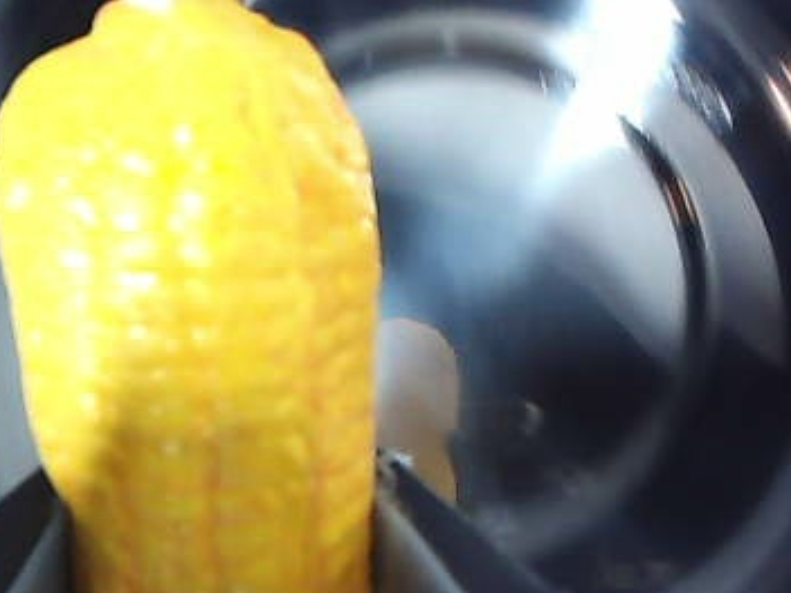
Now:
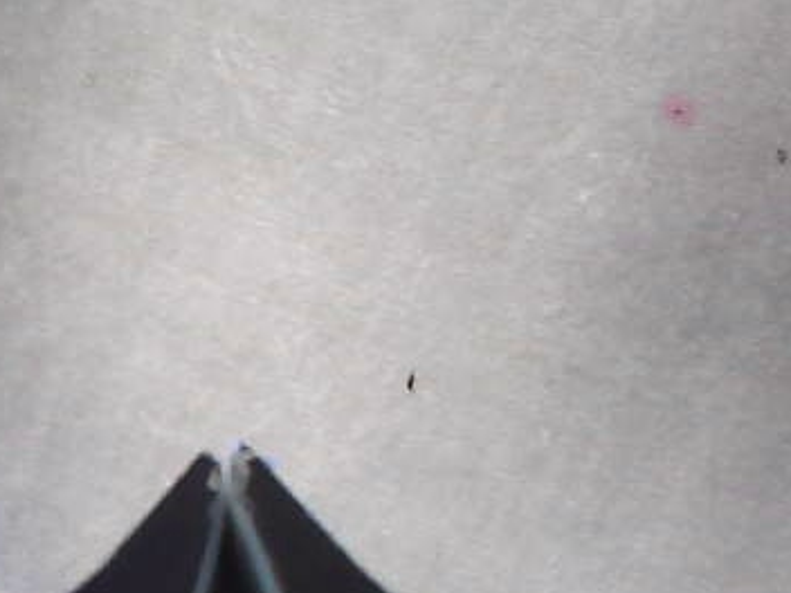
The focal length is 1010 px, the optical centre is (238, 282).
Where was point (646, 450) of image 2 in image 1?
out of view
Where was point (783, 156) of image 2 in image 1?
out of view
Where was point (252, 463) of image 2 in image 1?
on the gripper
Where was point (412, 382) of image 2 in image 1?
out of view
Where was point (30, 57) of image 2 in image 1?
out of view
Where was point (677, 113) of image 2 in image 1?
out of view
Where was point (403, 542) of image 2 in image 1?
out of view
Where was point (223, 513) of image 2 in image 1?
on the gripper
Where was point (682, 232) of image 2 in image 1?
out of view
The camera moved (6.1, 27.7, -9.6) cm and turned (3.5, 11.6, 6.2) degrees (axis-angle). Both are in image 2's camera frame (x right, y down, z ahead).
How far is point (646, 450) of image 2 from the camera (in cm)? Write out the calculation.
In image 1: out of view, so can't triangulate
Depth ≈ 33.5 cm
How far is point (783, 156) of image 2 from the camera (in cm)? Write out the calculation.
In image 1: out of view, so can't triangulate
Depth ≈ 35.1 cm
